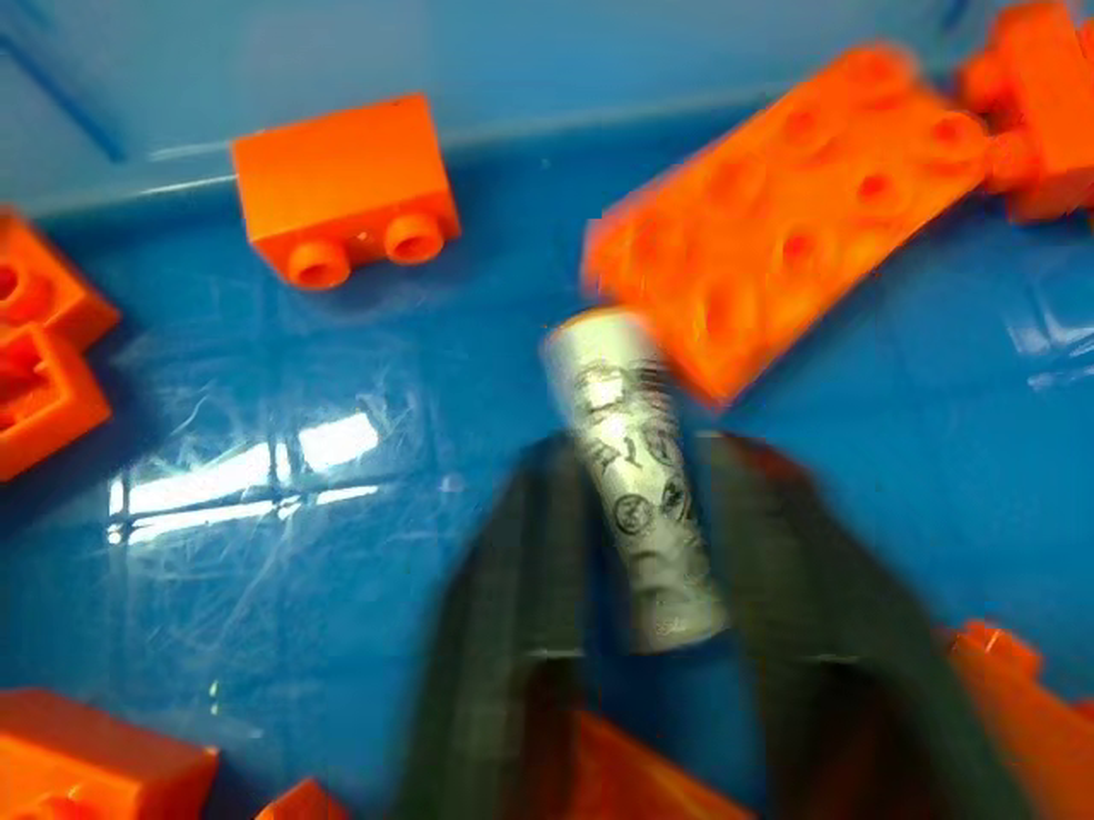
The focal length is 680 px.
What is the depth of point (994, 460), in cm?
10.8
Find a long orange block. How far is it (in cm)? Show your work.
Location: (739, 246)
Endpoints: (727, 137), (854, 282)
Apparent span = √((854 - 727)² + (282 - 137)²) = 193 px
Physical span ≈ 3.0 cm
Distance = focal length · physical span / apparent span = 680 · 3.0 / 193 = 10.6 cm
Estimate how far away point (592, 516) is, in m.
0.097
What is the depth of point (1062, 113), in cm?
10.5
